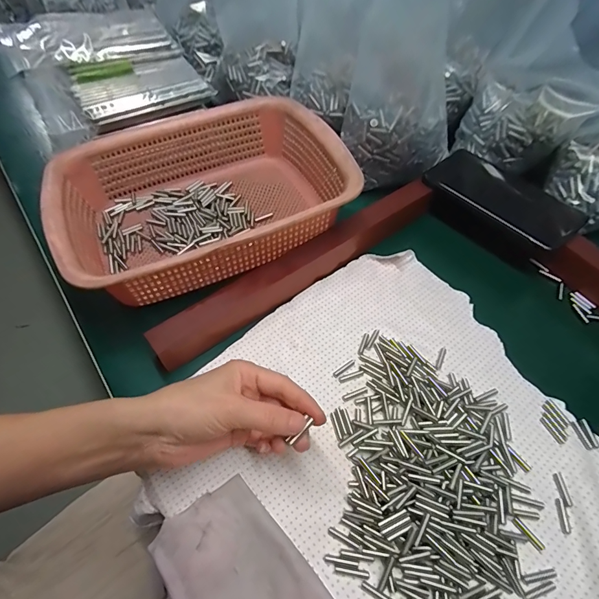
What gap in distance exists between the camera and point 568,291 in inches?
15.39

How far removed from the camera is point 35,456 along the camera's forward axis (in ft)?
0.769

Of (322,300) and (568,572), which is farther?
(322,300)

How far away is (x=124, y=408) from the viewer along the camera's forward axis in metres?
0.234

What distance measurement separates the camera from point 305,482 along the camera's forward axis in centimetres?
27.8

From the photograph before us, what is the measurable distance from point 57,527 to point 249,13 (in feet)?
2.144

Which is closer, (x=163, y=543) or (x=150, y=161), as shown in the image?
(x=163, y=543)

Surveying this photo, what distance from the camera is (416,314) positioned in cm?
37.6

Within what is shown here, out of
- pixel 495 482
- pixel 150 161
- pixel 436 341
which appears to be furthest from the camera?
pixel 150 161

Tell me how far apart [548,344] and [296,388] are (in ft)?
1.150

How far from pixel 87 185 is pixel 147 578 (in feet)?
1.389

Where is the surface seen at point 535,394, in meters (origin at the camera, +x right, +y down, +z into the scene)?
(0.204, 0.083, 0.323)

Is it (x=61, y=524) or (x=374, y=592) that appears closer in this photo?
(x=374, y=592)

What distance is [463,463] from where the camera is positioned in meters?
0.275

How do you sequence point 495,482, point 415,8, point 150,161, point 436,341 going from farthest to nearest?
point 150,161
point 415,8
point 436,341
point 495,482

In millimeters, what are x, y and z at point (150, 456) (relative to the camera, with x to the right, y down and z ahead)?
(-97, 103, 235)

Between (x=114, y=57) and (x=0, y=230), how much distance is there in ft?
4.026

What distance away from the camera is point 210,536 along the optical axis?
0.251 meters

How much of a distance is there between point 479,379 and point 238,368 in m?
0.216

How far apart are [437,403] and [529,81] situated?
14.22 inches

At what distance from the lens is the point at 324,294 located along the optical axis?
390 mm

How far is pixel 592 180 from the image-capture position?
1.326ft

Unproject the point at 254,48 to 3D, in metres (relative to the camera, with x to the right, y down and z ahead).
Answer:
(-0.061, -0.337, 0.522)
